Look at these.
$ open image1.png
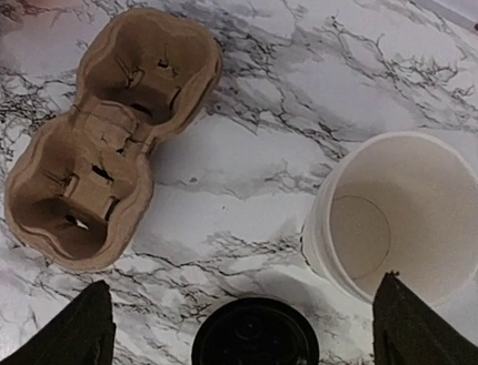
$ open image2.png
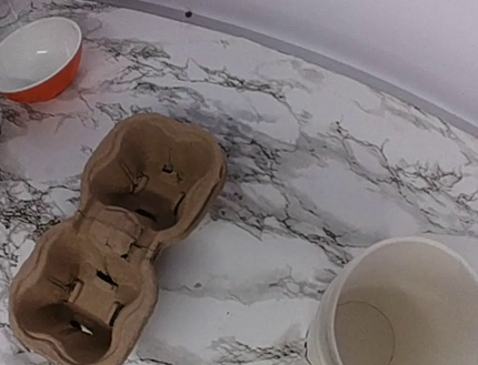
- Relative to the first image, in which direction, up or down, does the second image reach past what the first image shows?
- Up
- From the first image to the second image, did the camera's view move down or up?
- Up
